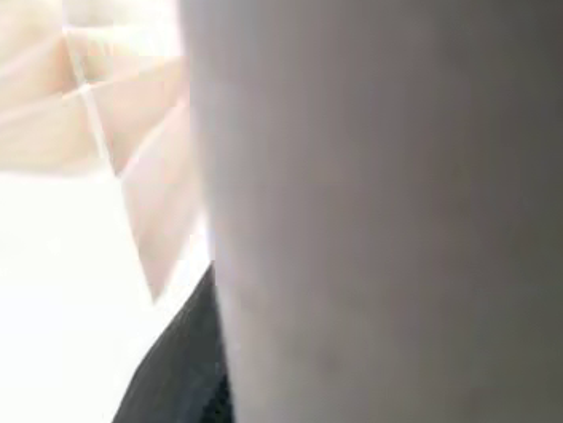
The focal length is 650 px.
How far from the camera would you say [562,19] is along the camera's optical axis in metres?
0.038

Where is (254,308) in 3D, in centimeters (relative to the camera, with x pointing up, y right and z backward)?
(-0.9, -0.2, -5.9)

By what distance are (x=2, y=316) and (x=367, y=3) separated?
0.618 ft

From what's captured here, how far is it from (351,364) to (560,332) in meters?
0.017

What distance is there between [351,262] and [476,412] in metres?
0.017

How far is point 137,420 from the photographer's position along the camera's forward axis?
0.217 ft

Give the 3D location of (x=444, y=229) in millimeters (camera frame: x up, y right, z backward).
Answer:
(-1, 12, -47)

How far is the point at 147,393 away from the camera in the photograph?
0.223 ft

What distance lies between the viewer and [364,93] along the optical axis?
44 millimetres

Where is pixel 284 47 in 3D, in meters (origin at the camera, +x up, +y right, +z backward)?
(0.012, 0.000, -0.046)

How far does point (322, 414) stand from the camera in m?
0.060

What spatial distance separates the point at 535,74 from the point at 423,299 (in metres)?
0.020

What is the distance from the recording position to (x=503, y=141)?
0.139ft

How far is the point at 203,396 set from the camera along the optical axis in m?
0.067

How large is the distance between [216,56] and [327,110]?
1.1 cm

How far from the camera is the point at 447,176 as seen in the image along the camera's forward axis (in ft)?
0.147

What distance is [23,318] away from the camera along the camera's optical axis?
0.660 ft

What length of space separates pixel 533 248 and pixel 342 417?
0.024 metres
